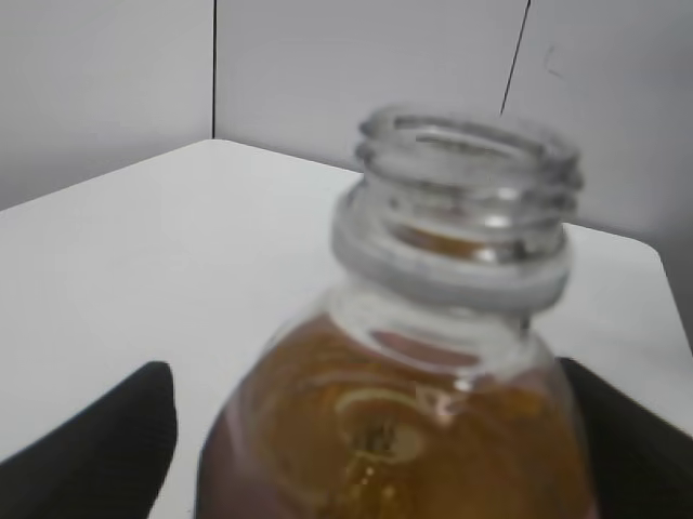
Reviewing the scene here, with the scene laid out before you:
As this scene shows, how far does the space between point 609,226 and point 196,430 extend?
0.504 meters

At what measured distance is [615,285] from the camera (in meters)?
0.472

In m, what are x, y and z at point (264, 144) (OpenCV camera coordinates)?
(-0.109, -0.130, 0.708)

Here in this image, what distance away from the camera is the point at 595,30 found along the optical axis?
0.527 m

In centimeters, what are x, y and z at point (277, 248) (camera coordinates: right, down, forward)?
(-5.8, 0.5, 45.1)

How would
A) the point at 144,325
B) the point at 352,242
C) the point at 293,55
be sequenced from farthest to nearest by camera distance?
the point at 293,55 → the point at 352,242 → the point at 144,325

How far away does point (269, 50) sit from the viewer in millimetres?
652

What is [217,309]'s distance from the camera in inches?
14.24

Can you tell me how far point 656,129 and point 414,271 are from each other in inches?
12.30

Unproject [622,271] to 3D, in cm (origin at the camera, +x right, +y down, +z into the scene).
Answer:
(25.6, 2.8, 49.8)

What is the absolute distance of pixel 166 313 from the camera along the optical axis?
351mm

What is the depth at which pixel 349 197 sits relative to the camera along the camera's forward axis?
551mm

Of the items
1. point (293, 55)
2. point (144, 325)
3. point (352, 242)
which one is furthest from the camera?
point (293, 55)

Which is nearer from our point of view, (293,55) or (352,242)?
(352,242)

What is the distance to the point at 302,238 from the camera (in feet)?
1.552

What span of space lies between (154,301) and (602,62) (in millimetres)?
475

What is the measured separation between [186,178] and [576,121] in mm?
414

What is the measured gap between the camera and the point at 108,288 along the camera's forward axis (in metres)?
0.368

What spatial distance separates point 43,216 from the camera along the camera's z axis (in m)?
0.446

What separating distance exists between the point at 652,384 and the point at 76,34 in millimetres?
568

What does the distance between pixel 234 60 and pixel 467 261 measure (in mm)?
408

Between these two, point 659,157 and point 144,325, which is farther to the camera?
point 659,157

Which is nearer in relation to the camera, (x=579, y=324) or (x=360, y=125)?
(x=579, y=324)
